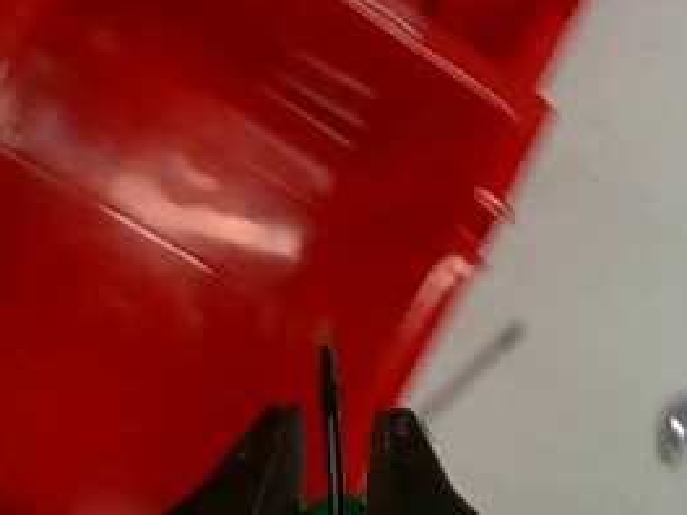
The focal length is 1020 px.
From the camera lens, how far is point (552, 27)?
25.5cm

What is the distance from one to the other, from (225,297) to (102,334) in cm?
3.6

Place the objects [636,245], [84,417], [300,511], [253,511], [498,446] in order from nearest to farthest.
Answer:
[253,511], [300,511], [84,417], [498,446], [636,245]

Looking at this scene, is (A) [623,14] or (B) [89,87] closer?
(B) [89,87]

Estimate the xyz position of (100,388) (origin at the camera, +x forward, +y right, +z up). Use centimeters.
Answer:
(27.7, -6.6, -3.6)

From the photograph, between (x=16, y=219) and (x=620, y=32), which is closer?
(x=16, y=219)

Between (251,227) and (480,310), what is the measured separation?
0.08 m

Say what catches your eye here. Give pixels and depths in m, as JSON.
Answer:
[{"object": "red tray", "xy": [139, 204], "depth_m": 0.288}]

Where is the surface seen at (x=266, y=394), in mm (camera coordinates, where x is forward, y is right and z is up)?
(290, -22, -39)

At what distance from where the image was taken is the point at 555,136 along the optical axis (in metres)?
0.34

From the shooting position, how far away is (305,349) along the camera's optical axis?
282mm

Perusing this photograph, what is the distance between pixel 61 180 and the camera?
11.08 inches

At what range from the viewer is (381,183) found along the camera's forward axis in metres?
0.29

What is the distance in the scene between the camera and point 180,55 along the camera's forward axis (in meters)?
0.29

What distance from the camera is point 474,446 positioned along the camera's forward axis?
319 millimetres

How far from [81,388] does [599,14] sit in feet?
0.70

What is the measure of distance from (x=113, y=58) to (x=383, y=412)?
0.18 metres

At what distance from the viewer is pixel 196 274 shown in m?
0.29
